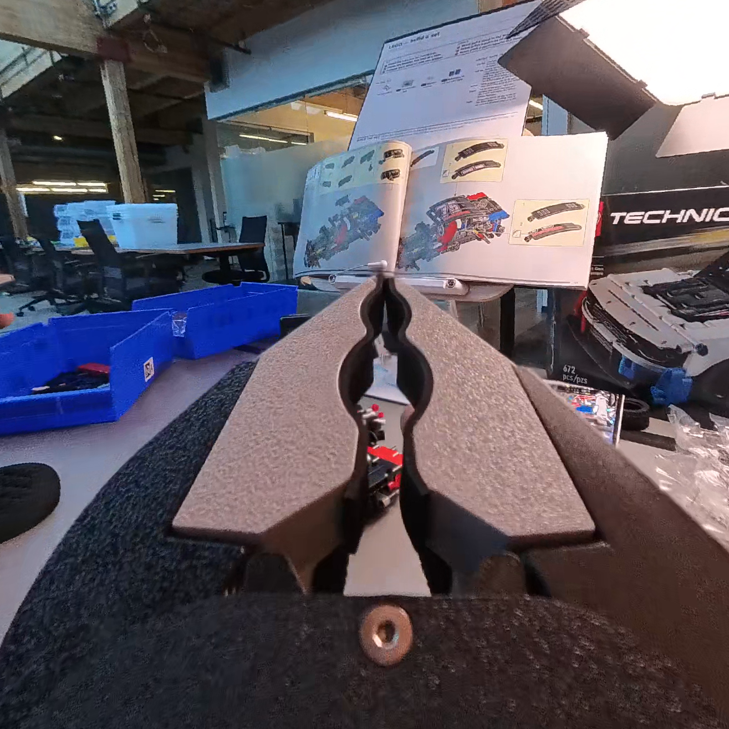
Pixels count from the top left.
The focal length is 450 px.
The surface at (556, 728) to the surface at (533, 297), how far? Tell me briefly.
Best guess: 472.8 cm.
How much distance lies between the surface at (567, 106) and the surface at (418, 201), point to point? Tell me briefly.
Best guess: 22.2 cm.
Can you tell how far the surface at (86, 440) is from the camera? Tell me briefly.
About 58.5 cm from the camera.
